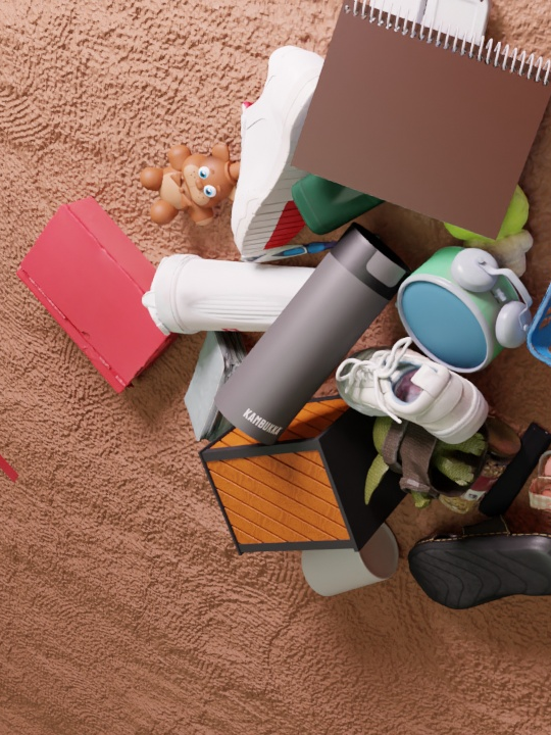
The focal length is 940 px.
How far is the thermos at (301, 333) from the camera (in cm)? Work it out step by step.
Opposite edges: (383, 243), (235, 428)
Physical size across the line of sight: about 25.1 cm
Apparent size = sqrt((383 - 235)^2 + (428 - 243)^2) = 237 px
Distance from the camera = focal length * physical size / apparent size = 940 * 25.1 / 237 = 99.6 cm
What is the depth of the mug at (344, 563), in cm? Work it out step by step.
Opposite edges: (304, 577), (398, 545)
Physical size across the line of sight: about 12.6 cm
Apparent size = sqrt((398 - 304)^2 + (577 - 545)^2) = 99 px
Distance from the camera = focal length * physical size / apparent size = 940 * 12.6 / 99 = 119.6 cm
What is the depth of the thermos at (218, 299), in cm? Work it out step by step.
Opposite edges: (145, 292), (290, 302)
Physical size across the line of sight: about 16.8 cm
Apparent size = sqrt((290 - 145)^2 + (302 - 292)^2) = 145 px
Distance from the camera = focal length * physical size / apparent size = 940 * 16.8 / 145 = 108.9 cm
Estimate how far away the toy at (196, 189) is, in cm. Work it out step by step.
Opposite edges: (139, 177), (238, 177)
Physical size across the line of sight: about 11.3 cm
Apparent size = 238 - 139 = 99 px
Distance from the camera = focal length * physical size / apparent size = 940 * 11.3 / 99 = 107.3 cm
